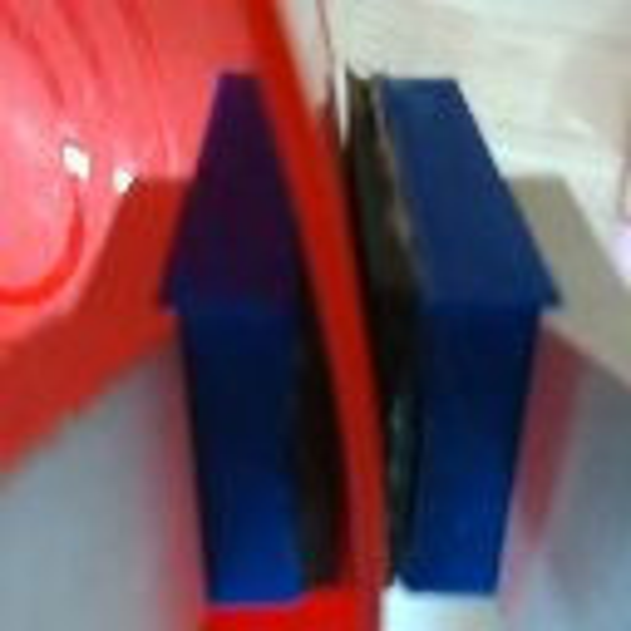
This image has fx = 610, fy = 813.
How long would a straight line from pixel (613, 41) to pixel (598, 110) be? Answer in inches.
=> 1.1 in
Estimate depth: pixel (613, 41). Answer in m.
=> 0.314 m
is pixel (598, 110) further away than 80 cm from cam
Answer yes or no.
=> No
